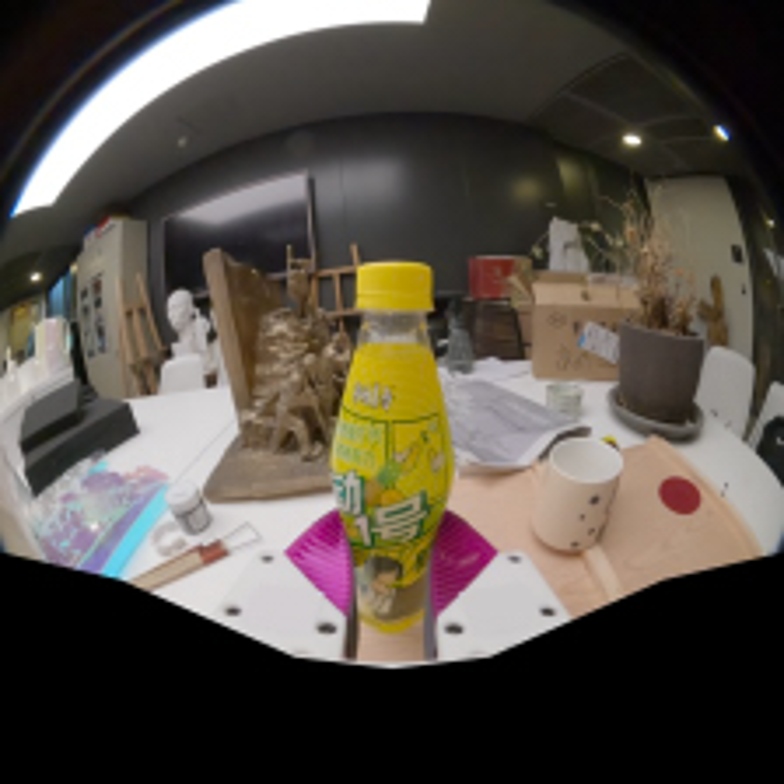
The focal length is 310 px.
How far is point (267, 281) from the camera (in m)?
0.712
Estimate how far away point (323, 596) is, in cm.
7.6
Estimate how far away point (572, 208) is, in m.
2.106
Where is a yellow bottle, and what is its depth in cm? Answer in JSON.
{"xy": [393, 460], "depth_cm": 10.1}
